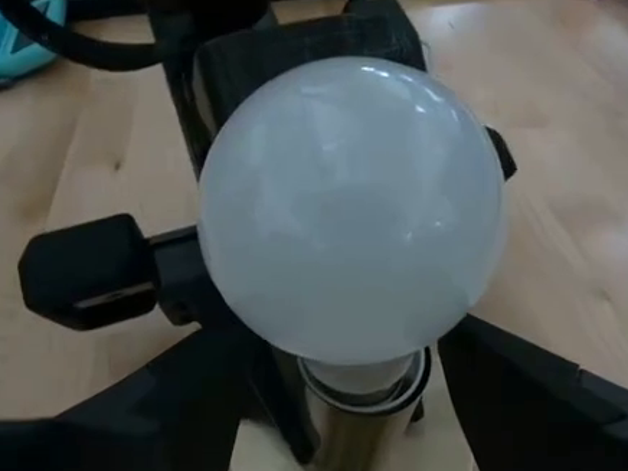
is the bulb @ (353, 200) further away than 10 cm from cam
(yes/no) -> no
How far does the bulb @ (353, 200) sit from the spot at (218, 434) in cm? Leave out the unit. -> 4.8
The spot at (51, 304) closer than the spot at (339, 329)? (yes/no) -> no
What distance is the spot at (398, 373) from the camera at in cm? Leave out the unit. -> 12.4
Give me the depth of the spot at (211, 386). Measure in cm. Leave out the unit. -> 7.6
